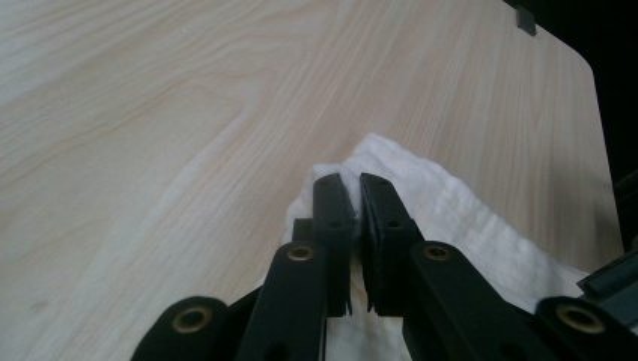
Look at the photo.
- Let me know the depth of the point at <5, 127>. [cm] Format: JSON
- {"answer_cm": 10.9}
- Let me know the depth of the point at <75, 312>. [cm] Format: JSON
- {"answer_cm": 9.2}
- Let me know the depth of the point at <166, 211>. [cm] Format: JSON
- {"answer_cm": 11.5}
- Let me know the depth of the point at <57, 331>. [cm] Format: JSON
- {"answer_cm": 8.9}
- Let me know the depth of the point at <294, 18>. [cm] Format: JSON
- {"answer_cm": 19.6}
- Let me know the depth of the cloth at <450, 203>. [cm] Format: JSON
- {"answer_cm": 15.0}
